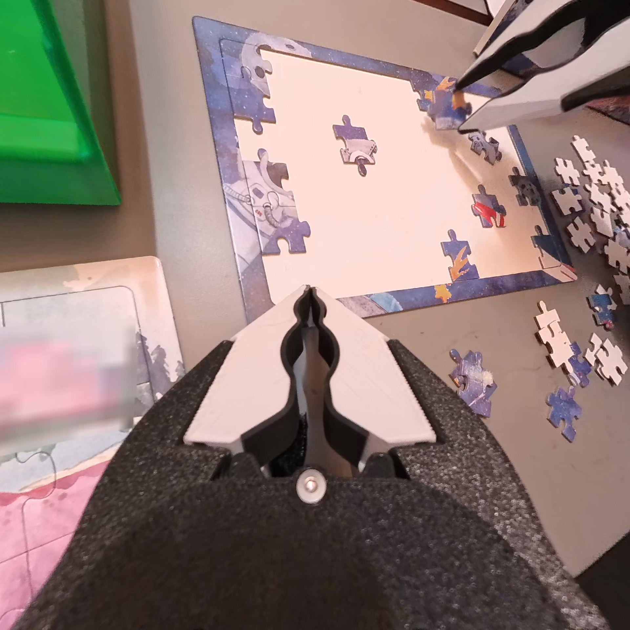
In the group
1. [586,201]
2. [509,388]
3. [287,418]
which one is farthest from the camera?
[586,201]

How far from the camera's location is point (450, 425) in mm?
67

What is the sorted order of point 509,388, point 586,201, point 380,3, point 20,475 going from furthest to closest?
point 586,201
point 380,3
point 509,388
point 20,475

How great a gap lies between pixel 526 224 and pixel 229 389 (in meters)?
0.291

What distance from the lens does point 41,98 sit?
13.0 centimetres

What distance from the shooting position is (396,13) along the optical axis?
25.2cm

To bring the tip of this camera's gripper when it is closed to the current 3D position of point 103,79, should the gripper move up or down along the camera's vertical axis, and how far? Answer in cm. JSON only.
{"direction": "up", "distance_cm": 10.0}

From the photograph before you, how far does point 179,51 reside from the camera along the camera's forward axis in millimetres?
165

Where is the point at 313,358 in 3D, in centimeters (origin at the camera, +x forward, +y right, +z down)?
(14.8, -0.1, 2.4)

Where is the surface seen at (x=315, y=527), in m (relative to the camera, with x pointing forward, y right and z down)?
(0.046, 0.000, 0.037)

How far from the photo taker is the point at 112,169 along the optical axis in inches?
4.91

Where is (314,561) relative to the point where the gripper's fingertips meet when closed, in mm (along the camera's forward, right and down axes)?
(-110, 0, 54)

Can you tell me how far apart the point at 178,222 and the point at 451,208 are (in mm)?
200

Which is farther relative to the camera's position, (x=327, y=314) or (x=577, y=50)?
(x=577, y=50)

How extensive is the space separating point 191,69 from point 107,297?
0.153 metres

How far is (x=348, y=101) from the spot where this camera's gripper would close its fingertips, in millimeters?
161

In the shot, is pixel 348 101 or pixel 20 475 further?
pixel 348 101

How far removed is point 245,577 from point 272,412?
32 mm

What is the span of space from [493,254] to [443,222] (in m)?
0.052

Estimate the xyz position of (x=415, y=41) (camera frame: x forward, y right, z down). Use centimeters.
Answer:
(25.1, 9.6, -26.0)

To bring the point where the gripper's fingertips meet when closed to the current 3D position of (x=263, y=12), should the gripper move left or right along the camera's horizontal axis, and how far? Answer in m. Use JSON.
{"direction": "left", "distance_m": 0.038}

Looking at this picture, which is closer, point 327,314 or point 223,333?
point 327,314

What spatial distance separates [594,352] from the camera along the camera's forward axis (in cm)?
22.7

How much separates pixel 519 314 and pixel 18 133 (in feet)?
0.952

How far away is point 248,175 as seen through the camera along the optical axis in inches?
6.32

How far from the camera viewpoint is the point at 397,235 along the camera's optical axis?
0.618 ft

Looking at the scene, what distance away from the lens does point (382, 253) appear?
180 millimetres
